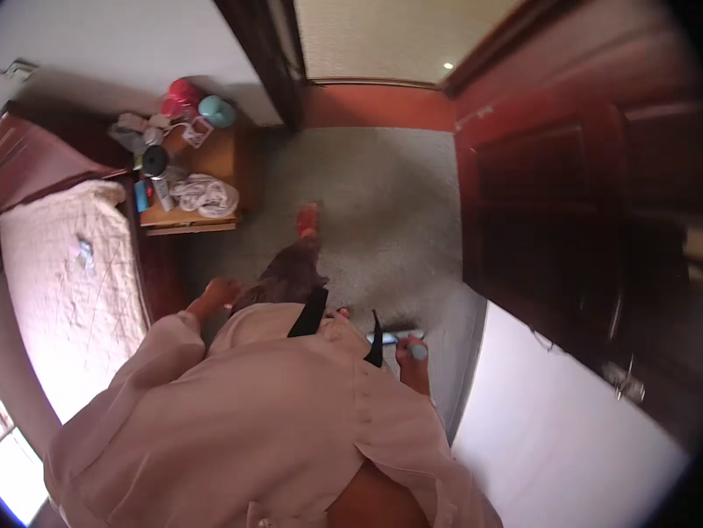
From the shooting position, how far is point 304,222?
4.039 ft

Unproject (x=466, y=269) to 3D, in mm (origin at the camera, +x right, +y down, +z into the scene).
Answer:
(603, 34, 1328)

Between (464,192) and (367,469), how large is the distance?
131.3cm

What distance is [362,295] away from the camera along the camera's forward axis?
1356 millimetres

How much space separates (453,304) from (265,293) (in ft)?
3.821

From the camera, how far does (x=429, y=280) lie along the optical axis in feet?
4.493

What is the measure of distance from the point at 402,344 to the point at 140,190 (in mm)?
980

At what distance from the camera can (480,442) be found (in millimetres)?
1282

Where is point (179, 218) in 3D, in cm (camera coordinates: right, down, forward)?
(-57.6, -14.8, 77.1)

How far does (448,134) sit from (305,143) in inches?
28.42

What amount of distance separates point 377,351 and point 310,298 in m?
0.138

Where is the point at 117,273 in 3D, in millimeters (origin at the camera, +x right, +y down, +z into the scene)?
(-899, 53, 757)

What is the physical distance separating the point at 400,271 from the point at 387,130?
70.0cm

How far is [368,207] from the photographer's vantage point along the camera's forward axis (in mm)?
1269

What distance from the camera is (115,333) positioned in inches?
31.84

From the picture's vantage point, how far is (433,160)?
123.7 centimetres

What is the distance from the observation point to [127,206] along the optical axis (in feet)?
2.344

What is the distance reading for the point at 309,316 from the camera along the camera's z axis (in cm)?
38.2
